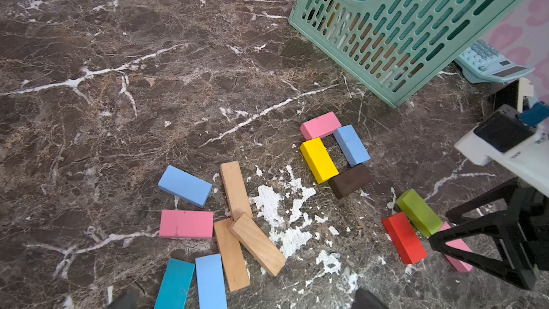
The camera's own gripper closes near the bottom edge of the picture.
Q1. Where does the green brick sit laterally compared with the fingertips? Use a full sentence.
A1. The side offset from the fingertips to the green brick works out to 23.6 centimetres to the right.

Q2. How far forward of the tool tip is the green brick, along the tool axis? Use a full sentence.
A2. The forward distance from the fingertips along the gripper's axis to the green brick is 19.7 centimetres.

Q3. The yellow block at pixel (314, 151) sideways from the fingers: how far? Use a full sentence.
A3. The arm's lateral step to align the jaws with the yellow block at pixel (314, 151) is 10.1 centimetres to the right.

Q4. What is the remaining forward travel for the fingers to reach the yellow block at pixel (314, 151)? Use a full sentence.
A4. The approach depth from the fingertips to the yellow block at pixel (314, 151) is about 24.6 centimetres.

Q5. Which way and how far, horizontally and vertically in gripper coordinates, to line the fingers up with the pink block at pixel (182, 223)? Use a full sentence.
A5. The sideways and vertical offset from the gripper's axis to the pink block at pixel (182, 223) is 7.5 centimetres to the left and 8.1 centimetres down.

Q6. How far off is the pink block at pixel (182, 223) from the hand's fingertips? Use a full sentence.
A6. The straight-line distance between the gripper tips and the pink block at pixel (182, 223) is 18.7 centimetres.

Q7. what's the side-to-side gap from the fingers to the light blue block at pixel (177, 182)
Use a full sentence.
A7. Compared with the fingertips, the light blue block at pixel (177, 182) sits off to the side by 8.5 centimetres to the left.

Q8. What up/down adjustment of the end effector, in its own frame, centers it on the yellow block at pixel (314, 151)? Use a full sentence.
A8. In the gripper frame, the vertical correction needed to align with the yellow block at pixel (314, 151) is 3.4 centimetres down.

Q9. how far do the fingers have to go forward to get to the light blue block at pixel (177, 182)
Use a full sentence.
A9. Looking down the gripper's axis, the fingertips are behind the light blue block at pixel (177, 182) by 18.5 centimetres.

